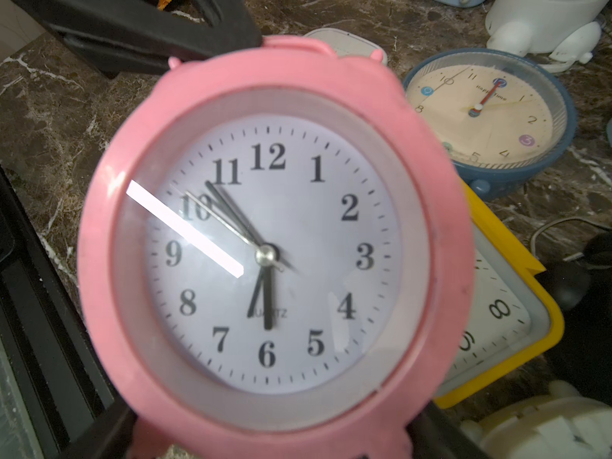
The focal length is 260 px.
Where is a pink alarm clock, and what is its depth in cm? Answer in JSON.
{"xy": [277, 249], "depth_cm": 7.2}
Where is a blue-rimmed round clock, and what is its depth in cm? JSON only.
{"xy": [496, 107], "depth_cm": 20.8}
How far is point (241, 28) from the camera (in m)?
0.097
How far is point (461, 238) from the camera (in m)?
0.064
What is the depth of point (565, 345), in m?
0.150
